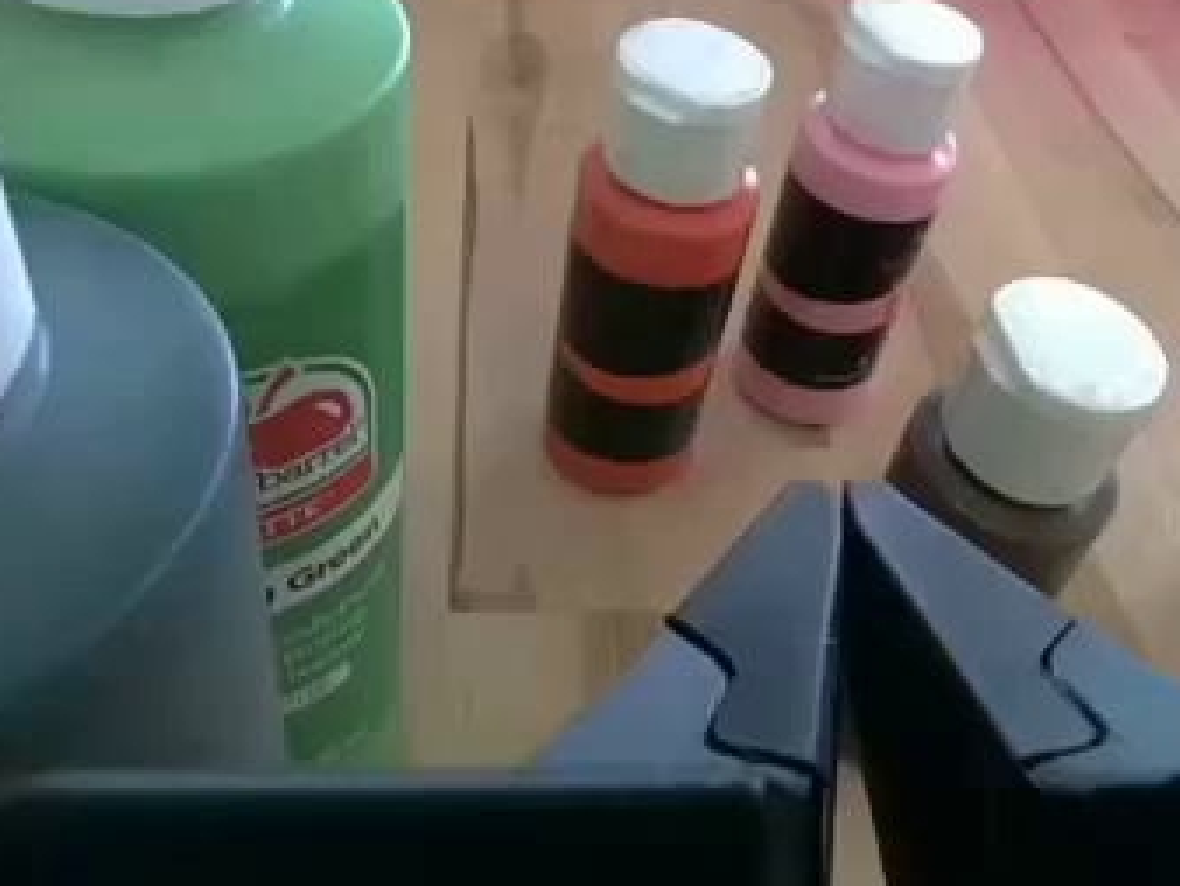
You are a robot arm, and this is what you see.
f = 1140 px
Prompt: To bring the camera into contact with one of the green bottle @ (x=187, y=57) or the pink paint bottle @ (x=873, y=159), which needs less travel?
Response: the green bottle

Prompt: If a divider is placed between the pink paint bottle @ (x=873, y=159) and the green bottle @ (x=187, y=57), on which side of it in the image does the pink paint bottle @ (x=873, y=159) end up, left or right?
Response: right

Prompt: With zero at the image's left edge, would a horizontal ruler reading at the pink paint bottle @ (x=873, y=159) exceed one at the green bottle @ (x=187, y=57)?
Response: yes

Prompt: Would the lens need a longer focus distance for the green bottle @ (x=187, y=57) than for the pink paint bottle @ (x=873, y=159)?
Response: no

